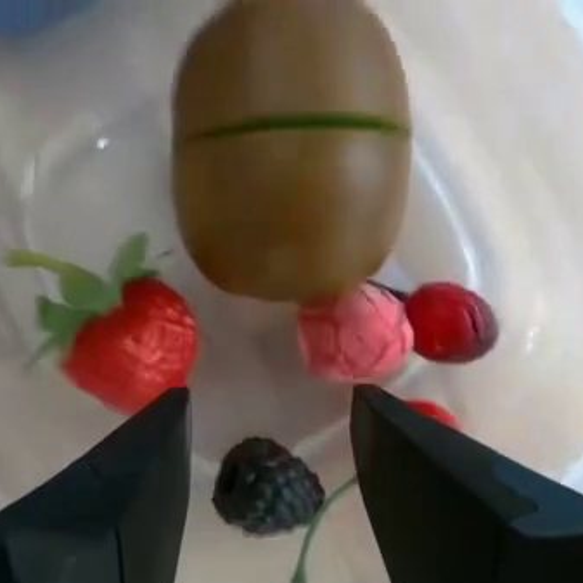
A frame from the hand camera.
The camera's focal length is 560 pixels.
Query: 0.046 m wide hole, the dark berry at pixel (270, 493) pass or not
Write 1 for yes and 0 for no.
Result: 1
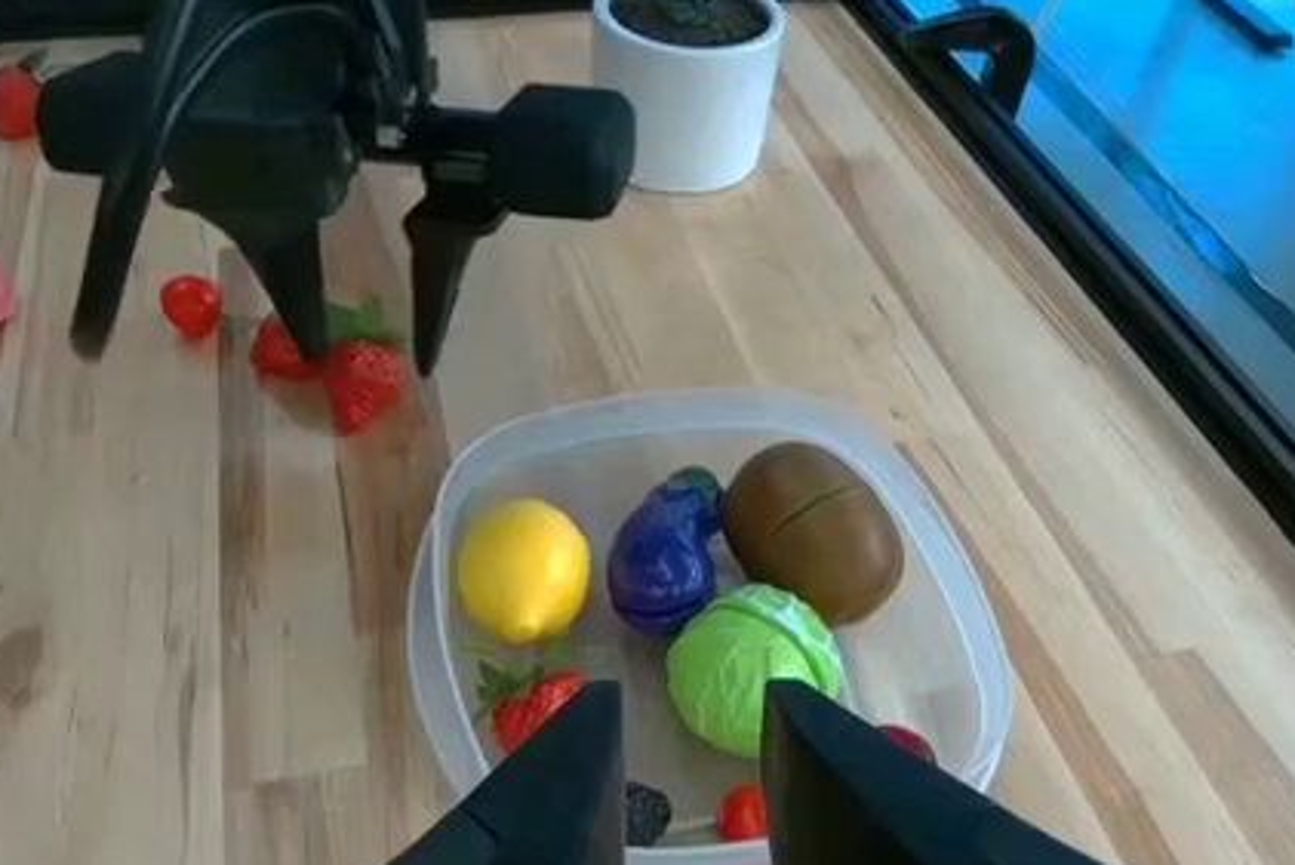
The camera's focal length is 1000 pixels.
Query: 0.076 m wide hole, the purple fruit at pixel (659, 561) pass or not
Write 1 for yes and 0 for no.
Result: 1
